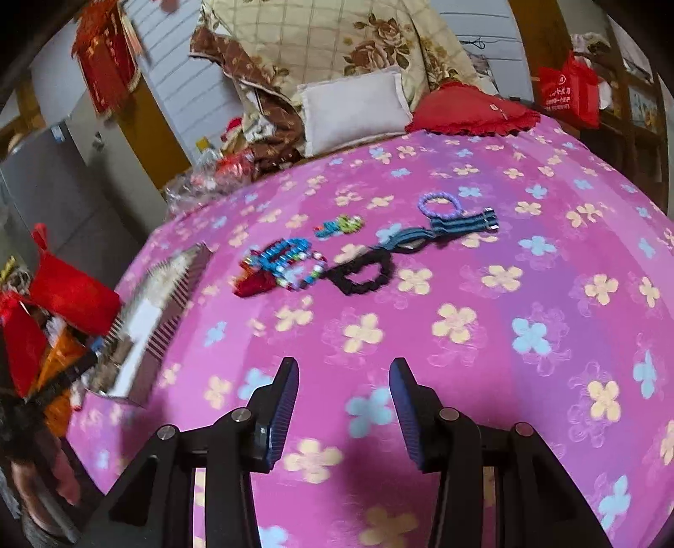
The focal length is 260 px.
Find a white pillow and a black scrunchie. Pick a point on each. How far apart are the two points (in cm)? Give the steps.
White pillow: at (349, 111), depth ≈ 76.3 cm
Black scrunchie: at (338, 275), depth ≈ 29.5 cm
Offset in the image plane ≈ 65.3 cm
Depth offset = 76.3 - 29.5 = 46.8 cm
Straight-line distance = √(offset in the image plane² + depth offset²) = √(65.3² + 46.8²) = 80.3 cm
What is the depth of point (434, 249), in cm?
27.9
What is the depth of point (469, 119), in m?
0.503
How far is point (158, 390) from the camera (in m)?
0.279
